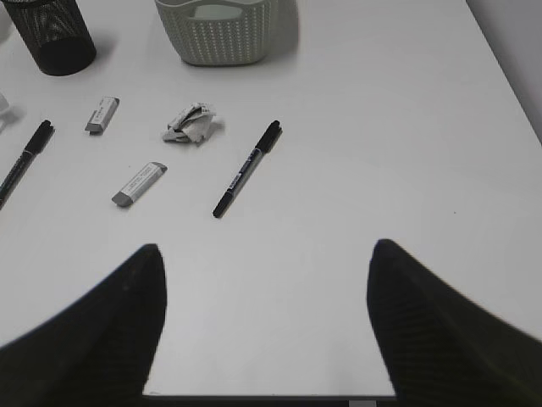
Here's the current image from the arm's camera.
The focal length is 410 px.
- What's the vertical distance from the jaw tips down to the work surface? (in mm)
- 225 mm
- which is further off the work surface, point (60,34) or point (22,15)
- point (22,15)
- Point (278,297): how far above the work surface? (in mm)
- 0 mm
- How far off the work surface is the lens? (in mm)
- 337 mm
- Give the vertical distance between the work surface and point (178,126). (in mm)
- 25 mm
